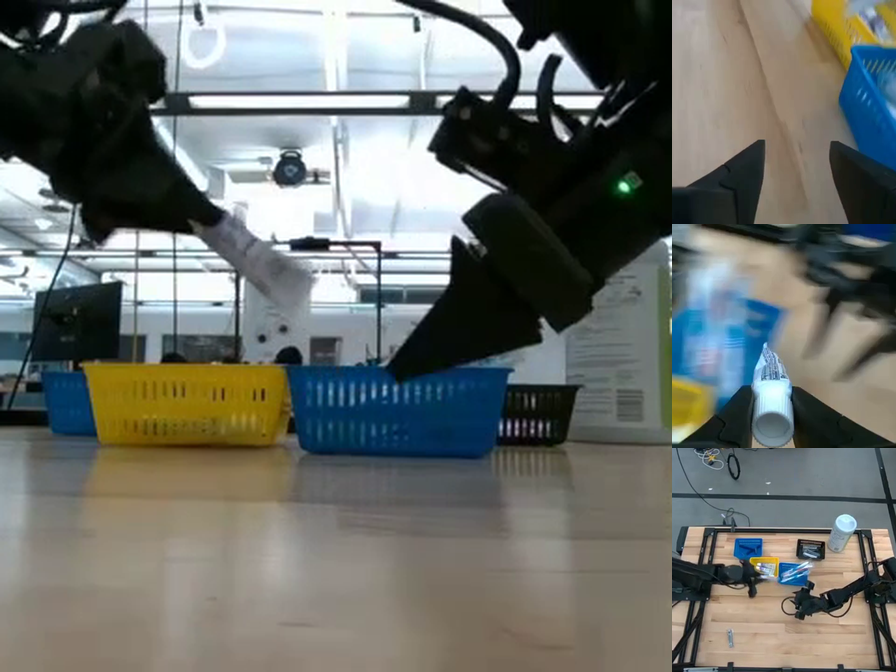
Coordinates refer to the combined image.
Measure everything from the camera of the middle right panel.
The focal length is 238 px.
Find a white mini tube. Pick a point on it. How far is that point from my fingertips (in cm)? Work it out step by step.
Where the fingertips would meet: pixel (771, 399), depth ≈ 11.0 cm
White mini tube: pixel (770, 403), depth ≈ 8.6 cm
Forward = object depth - fingertip depth = 8.6 - 11.0 = -2.4 cm
Right of the fingertips ≈ -0.3 cm
Down from the fingertips ≈ -0.2 cm
Distance = √(forward² + right² + down²) = √((-2.4)² + (-0.3)² + (-0.2)²) = 2.4 cm
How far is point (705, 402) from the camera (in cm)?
20.1
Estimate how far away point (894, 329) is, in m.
0.225
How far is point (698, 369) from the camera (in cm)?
23.5
